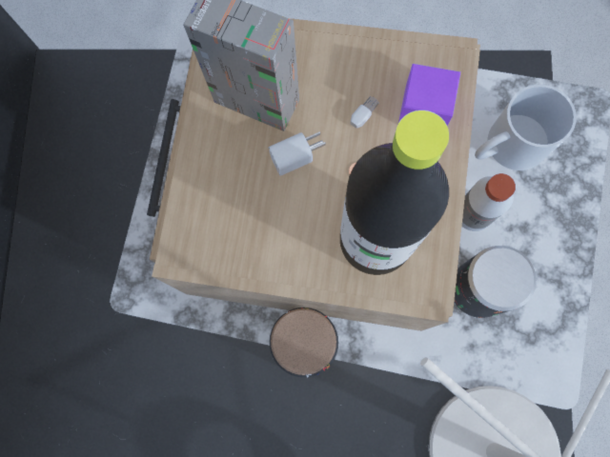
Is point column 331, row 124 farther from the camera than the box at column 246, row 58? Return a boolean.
True

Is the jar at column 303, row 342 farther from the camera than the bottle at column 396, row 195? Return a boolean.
True

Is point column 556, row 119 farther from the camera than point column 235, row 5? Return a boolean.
True

